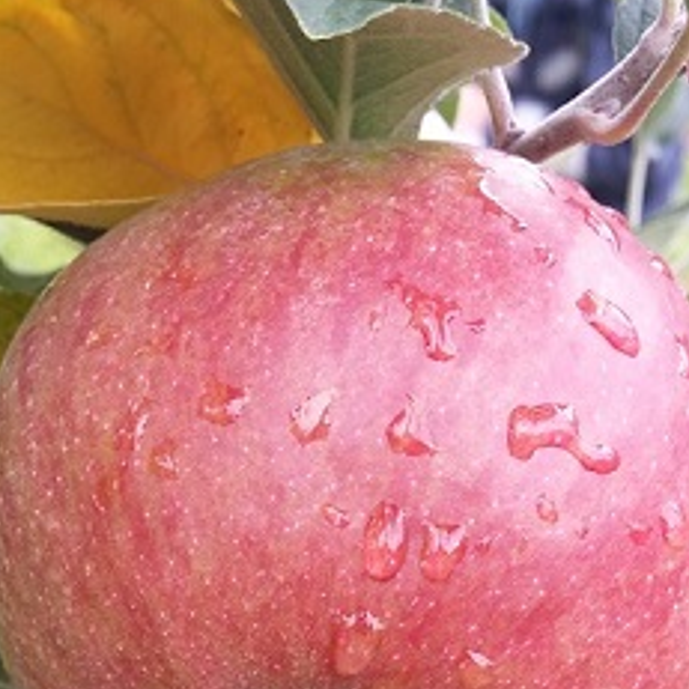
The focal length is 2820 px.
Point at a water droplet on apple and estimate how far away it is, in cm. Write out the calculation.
Pixel: (556, 436)
Edges: (508, 416), (618, 463)
Size in the image = √((618 − 508)² + (463 − 416)²) = 120 px
True size ≈ 1.2 cm
Depth = focal length × true size / size in the image = 2820 × 1.2 / 120 = 28.2 cm
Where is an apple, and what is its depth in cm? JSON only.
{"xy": [368, 526], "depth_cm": 27.1}
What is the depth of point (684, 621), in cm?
28.4
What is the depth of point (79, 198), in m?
0.32
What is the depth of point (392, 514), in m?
0.27
